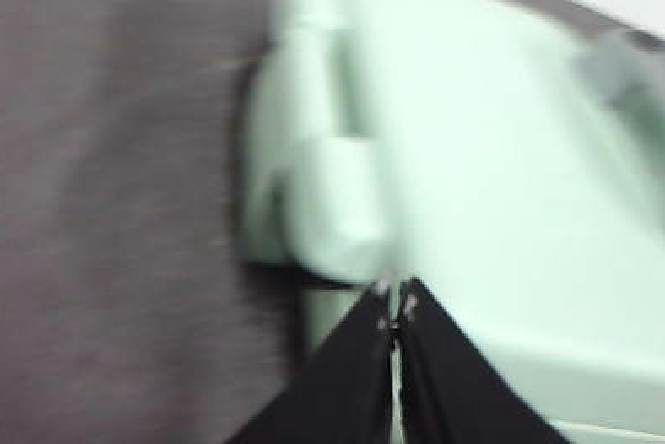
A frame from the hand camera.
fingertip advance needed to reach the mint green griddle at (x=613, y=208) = 18 centimetres
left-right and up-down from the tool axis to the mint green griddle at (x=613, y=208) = right by 9 centimetres, down by 7 centimetres
